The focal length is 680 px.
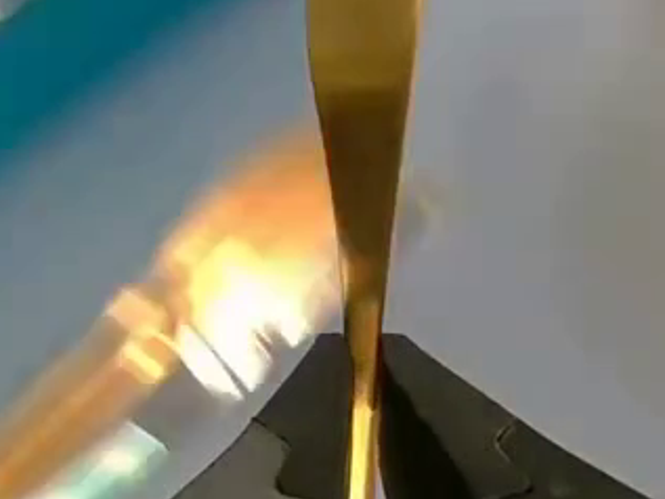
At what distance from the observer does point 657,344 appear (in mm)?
189

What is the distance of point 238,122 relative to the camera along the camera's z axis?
0.208 m

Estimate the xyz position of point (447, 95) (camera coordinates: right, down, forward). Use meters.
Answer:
(0.034, -0.045, 0.201)

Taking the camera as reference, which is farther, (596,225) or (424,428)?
(596,225)

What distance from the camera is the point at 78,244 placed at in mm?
214

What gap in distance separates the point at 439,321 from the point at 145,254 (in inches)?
3.61

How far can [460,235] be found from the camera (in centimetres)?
19.9

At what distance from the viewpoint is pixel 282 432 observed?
2.84 inches

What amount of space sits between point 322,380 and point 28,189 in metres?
0.167

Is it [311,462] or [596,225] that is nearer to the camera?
[311,462]

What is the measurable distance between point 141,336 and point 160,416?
0.082ft

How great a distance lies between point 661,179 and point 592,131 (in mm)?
23

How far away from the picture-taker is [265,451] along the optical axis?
6.8cm

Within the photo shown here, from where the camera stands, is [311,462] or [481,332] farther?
[481,332]

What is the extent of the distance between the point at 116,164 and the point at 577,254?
0.464ft

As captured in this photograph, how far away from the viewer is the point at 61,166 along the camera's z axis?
216mm

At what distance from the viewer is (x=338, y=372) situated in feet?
0.294

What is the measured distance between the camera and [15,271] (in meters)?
0.218

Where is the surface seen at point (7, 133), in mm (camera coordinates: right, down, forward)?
(-104, -37, 215)

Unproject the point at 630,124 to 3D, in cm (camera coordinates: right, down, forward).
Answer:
(8.3, -3.5, 19.3)
